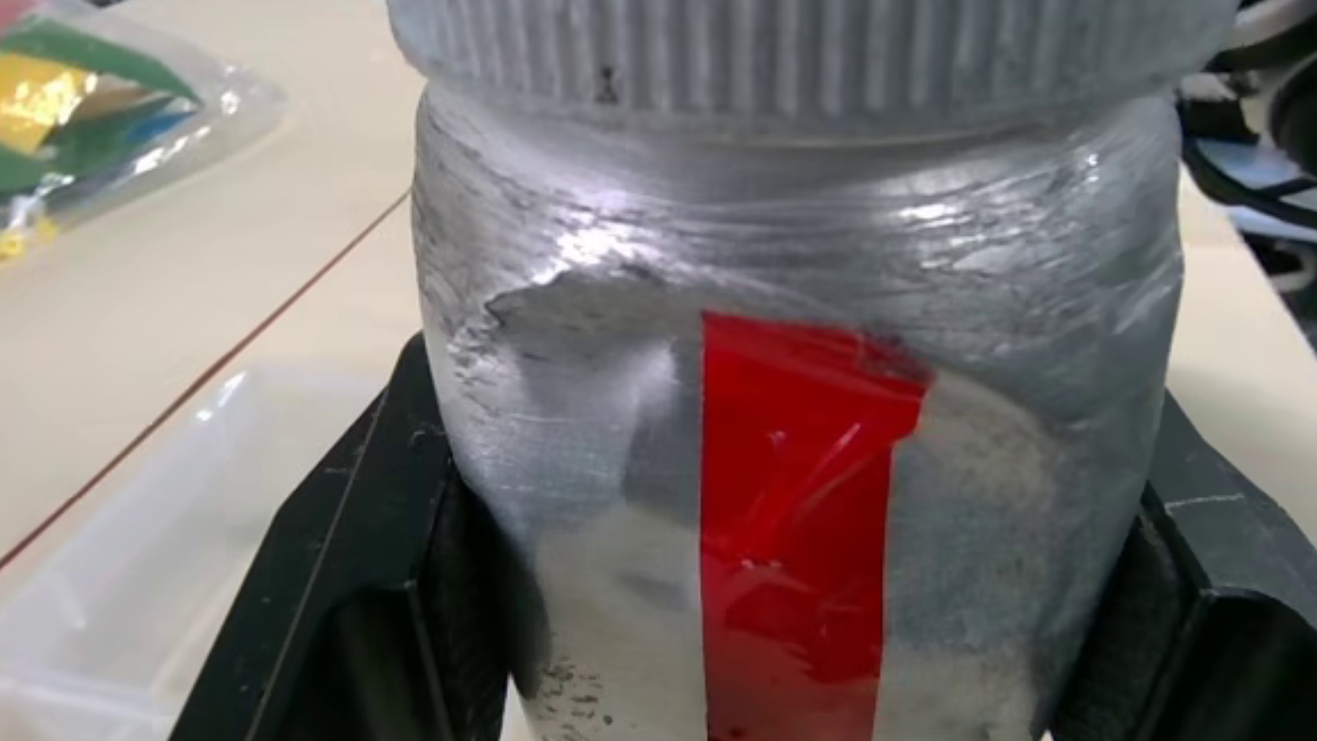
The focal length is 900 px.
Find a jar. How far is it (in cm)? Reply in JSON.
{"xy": [740, 435], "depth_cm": 5.4}
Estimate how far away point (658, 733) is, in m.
0.066
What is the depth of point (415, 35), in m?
0.055
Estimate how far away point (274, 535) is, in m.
0.062
